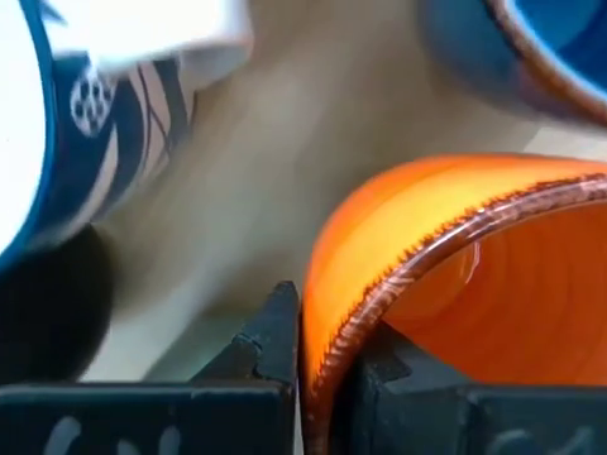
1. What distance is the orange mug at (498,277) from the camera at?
It's roughly 140mm from the lens.
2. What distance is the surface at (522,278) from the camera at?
It's roughly 134mm from the lens.
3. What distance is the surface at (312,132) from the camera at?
It's roughly 164mm from the lens.
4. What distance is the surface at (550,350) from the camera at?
It's roughly 124mm from the lens.
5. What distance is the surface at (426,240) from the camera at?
It's roughly 67mm from the lens.
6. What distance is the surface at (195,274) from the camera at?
It's roughly 185mm from the lens.
